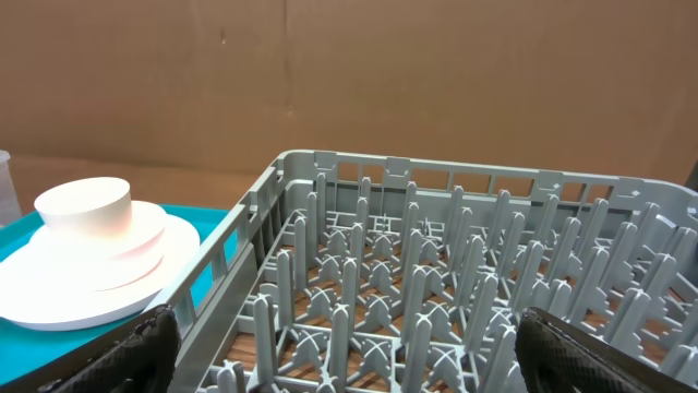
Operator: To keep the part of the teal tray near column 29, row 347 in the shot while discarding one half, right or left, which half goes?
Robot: Right
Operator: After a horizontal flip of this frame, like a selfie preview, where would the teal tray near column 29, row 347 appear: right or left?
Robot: Right
